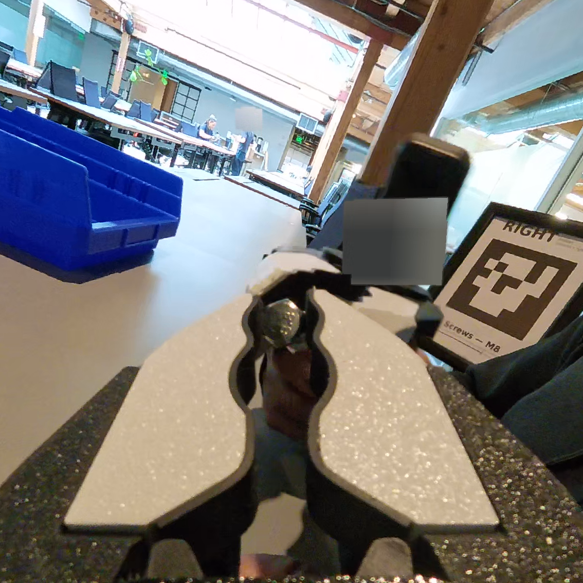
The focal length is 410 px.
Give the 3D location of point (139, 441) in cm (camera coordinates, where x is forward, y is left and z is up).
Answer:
(7.4, 2.8, -2.8)

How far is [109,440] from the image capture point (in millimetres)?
74

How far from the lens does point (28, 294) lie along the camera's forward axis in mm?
334

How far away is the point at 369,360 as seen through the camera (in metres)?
0.10

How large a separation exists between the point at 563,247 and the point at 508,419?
0.53m

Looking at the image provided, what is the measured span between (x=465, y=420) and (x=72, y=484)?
7.3cm

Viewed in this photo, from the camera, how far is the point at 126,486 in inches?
2.57

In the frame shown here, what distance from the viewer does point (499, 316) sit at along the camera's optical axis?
0.71 m

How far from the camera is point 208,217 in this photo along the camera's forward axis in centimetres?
104.2

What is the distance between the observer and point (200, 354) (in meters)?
0.10

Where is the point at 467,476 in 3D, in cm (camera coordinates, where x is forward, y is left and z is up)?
(6.9, -3.0, -3.3)

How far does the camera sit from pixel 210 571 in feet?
0.54

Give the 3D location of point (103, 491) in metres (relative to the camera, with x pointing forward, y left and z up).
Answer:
(0.064, 0.031, -0.033)

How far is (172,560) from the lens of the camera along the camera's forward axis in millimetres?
54
